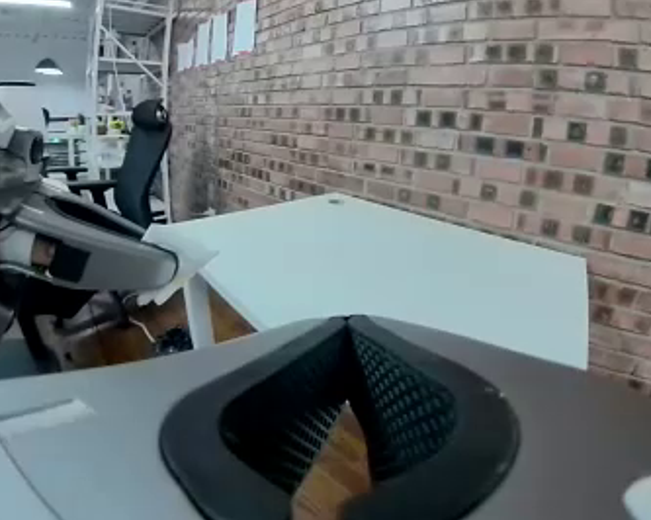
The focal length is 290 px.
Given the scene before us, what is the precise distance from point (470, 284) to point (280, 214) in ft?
1.712

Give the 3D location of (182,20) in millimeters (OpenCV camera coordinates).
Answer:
(-1210, -1815, 1712)

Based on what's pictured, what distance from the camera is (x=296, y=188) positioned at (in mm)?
1215

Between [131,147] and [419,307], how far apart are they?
1821 mm

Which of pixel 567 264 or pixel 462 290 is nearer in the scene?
pixel 462 290

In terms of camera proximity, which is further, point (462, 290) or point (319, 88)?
point (319, 88)

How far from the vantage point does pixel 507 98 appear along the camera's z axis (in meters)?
0.564

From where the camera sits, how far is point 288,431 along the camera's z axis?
0.273 feet

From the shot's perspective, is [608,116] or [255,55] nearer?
[608,116]

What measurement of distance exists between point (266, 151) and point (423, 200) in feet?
2.643

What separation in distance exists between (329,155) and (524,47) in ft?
2.391

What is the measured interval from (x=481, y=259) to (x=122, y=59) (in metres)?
2.956

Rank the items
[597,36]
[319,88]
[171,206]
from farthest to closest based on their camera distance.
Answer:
1. [171,206]
2. [319,88]
3. [597,36]

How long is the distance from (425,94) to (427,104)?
30mm

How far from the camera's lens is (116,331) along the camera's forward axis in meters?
1.341

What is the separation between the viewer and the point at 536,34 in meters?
0.450

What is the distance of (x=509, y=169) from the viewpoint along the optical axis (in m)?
0.628

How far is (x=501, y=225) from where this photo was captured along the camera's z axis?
2.265ft

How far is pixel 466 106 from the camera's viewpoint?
64.2cm

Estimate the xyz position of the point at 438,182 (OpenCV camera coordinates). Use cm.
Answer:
(32.2, -20.8, 77.3)

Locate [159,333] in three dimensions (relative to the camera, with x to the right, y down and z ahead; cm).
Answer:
(-80.5, 38.9, 140.0)

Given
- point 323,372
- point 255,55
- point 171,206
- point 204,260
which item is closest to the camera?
point 323,372

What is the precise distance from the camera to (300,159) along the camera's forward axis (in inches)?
45.23
